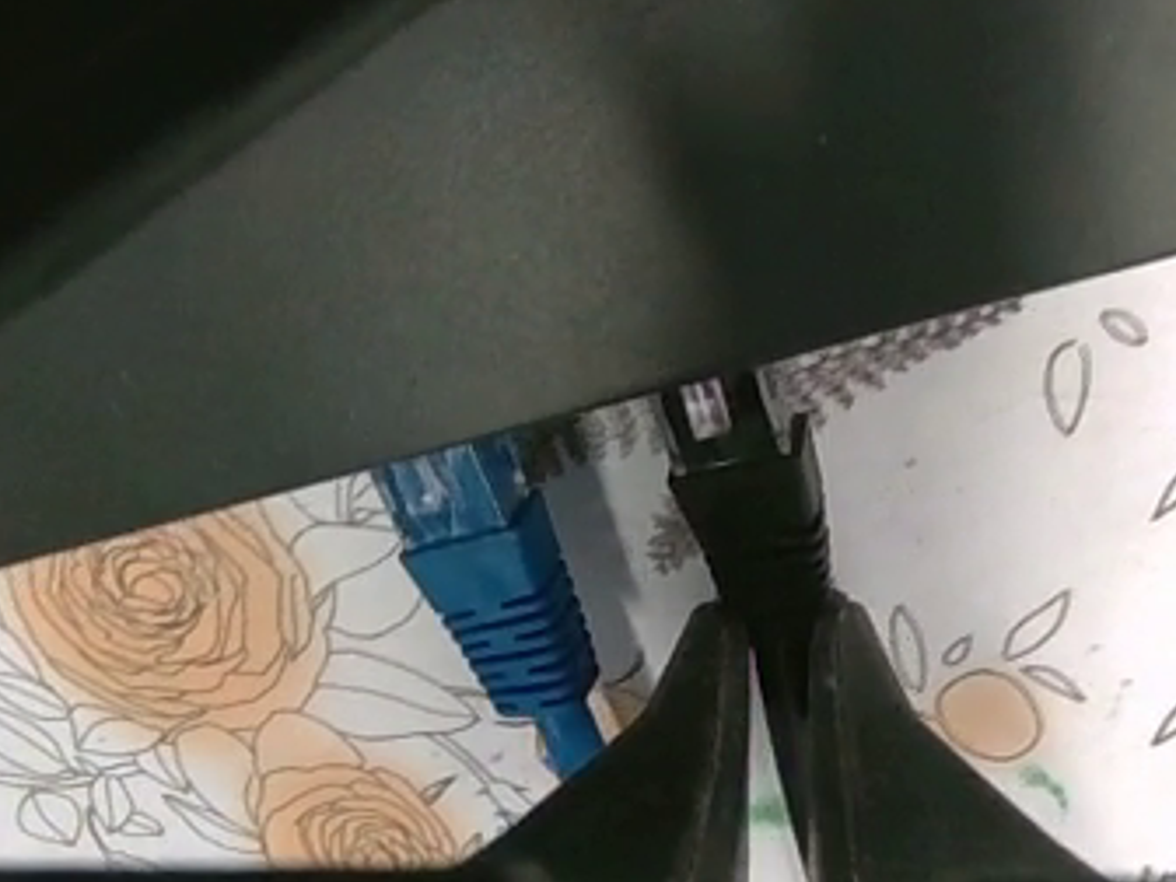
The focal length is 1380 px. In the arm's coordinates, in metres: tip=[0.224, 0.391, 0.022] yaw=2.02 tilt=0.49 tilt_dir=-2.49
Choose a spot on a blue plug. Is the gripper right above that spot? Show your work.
Blue plug: pixel (488, 565)
Where the gripper would land: (791, 610)
Offset right in the picture ≈ -0.027 m
Offset up in the picture ≈ 0.012 m
Picture right, in the arm's axes = (cos(yaw), sin(yaw)) = (cos(2.02), sin(2.02)) = (-0.434, 0.901)
Picture up, in the arm's axes = (-sin(yaw), cos(yaw)) = (-0.901, -0.434)
Move = offset right * picture right + offset up * picture up = -0.027 * (-0.434, 0.901) + 0.012 * (-0.901, -0.434) = (0.001, -0.030) m
Goal = tip + move = (0.224, 0.391) + (0.001, -0.030) = (0.225, 0.361) m
Distance to move = sqrt(0.001^2 + (-0.030)^2) = 0.030 m
Lined up (within 0.02 m)? 0.030 >= 0.02, so no
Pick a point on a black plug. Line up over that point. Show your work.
Black plug: pixel (757, 495)
Where the gripper would land: (791, 610)
Offset right in the picture ≈ -0.002 m
Offset up in the picture ≈ 0.019 m
Picture right, in the arm's axes = (cos(yaw), sin(yaw)) = (cos(2.02), sin(2.02)) = (-0.434, 0.901)
Picture up, in the arm's axes = (-sin(yaw), cos(yaw)) = (-0.901, -0.434)
Move = offset right * picture right + offset up * picture up = -0.002 * (-0.434, 0.901) + 0.019 * (-0.901, -0.434) = (-0.016, -0.010) m
Goal = tip + move = (0.224, 0.391) + (-0.016, -0.010) = (0.208, 0.381) m
Distance to move = sqrt((-0.016)^2 + (-0.010)^2) = 0.019 m
Lined up to begin with (within 0.02 m)? 0.019 < 0.02, so yes
